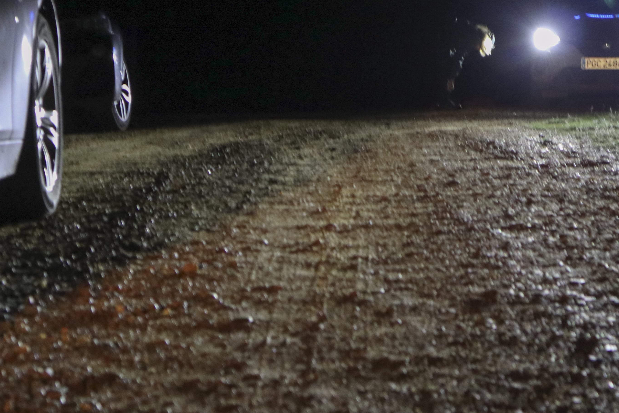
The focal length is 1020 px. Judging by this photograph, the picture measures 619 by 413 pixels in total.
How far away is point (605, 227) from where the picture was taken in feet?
15.6

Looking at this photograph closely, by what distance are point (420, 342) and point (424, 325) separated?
19 cm

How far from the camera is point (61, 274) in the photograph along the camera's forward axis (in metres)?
3.95

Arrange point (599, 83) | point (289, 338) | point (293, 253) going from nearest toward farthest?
point (289, 338)
point (293, 253)
point (599, 83)

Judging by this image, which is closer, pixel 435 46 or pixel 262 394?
pixel 262 394

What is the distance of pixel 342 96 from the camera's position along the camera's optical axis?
21821 mm

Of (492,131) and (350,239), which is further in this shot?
(492,131)

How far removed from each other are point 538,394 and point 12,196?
3185mm

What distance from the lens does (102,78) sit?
8796 millimetres

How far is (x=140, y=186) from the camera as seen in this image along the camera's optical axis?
6.42 m

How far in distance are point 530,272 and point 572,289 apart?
0.28 meters

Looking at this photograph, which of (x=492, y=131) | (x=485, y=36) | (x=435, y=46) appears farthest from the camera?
(x=435, y=46)

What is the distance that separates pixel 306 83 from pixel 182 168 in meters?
17.2

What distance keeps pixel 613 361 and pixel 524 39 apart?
11461 millimetres

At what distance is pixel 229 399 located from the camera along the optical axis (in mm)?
2568

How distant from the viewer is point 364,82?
2475cm

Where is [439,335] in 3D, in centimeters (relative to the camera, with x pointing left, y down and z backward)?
(-39, 39, -309)

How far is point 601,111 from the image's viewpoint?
518 inches

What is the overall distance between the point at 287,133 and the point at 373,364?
7.97 metres

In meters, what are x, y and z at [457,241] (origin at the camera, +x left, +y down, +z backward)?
(-0.65, 0.15, -4.50)

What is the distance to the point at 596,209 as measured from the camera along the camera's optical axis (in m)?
5.27

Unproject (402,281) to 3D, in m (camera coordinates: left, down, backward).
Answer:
(-0.34, 0.27, -3.78)

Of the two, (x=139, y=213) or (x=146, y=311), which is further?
(x=139, y=213)
